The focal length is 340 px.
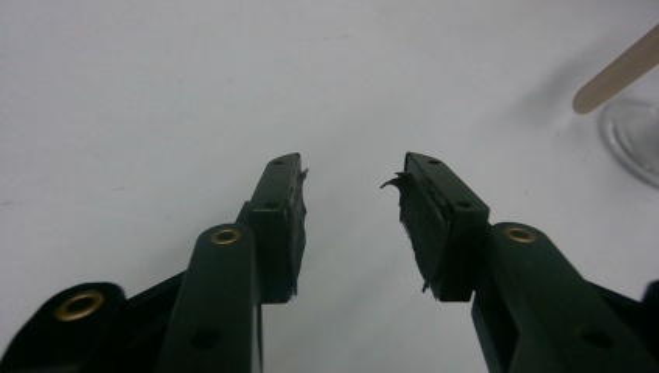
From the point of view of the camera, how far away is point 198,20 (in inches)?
9.40

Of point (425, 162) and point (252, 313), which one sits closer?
point (252, 313)

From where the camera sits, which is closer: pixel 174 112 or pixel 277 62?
pixel 174 112

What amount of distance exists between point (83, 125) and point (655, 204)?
334mm

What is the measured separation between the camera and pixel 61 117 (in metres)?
0.20

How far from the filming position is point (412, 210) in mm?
98

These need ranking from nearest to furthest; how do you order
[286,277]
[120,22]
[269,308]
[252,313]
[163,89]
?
[252,313] < [286,277] < [269,308] < [163,89] < [120,22]

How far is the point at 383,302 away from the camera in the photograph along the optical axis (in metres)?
0.16

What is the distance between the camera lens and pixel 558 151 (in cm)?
20.4

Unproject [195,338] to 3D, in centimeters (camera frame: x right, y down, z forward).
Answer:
(-2.1, 2.4, 5.2)

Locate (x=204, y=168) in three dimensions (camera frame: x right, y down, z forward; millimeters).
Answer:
(-70, -10, 188)

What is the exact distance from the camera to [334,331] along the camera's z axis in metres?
0.15

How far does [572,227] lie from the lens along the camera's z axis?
0.18m

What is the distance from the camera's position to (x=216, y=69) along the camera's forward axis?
0.22 meters

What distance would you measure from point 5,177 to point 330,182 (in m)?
0.18

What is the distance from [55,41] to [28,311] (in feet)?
0.58

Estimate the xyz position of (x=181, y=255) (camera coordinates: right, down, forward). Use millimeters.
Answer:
(-74, 34, 167)

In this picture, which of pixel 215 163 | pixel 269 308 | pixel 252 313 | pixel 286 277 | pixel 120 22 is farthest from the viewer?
pixel 120 22

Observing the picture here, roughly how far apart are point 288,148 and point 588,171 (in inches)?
7.01

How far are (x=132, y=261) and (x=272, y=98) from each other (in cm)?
12.0

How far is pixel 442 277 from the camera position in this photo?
80mm

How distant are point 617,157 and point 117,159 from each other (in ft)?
0.97

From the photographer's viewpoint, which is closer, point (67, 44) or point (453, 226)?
point (453, 226)
